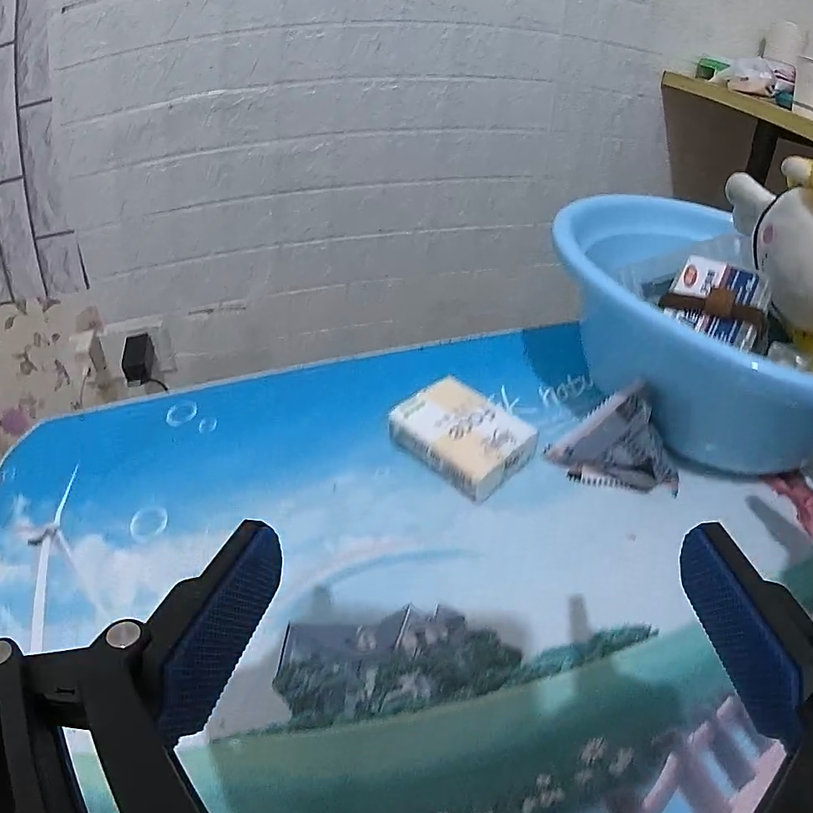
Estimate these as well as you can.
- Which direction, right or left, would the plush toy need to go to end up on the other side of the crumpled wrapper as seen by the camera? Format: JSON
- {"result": "left"}
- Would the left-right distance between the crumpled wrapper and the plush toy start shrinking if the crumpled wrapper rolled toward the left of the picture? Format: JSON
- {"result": "no"}
